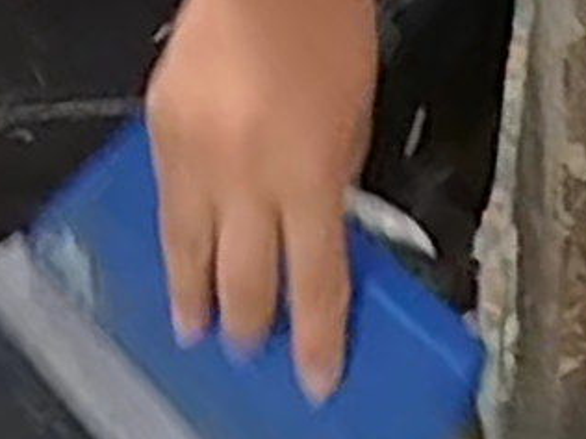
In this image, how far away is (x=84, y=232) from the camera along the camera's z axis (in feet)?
1.710

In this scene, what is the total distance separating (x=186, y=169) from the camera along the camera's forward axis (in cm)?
44.4

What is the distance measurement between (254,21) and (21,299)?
16.0 cm

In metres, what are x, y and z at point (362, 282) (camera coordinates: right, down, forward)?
(0.021, 0.019, 0.452)

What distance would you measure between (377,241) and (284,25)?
71 mm

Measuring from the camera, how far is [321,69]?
0.441m

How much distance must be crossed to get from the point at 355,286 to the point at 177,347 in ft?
0.260

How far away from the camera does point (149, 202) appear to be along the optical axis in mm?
511

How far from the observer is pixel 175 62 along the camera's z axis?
448mm

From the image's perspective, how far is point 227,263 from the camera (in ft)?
1.499

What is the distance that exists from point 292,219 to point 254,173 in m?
0.018

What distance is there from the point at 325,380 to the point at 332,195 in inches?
2.50

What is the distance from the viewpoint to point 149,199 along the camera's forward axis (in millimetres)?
512

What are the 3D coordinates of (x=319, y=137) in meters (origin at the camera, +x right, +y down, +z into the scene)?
(0.008, -0.024, 0.437)

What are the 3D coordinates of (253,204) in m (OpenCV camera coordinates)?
(-0.012, -0.004, 0.438)

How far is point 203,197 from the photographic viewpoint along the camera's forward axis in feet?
1.462

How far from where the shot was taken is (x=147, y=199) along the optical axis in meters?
0.512

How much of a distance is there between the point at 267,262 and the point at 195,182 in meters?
0.033
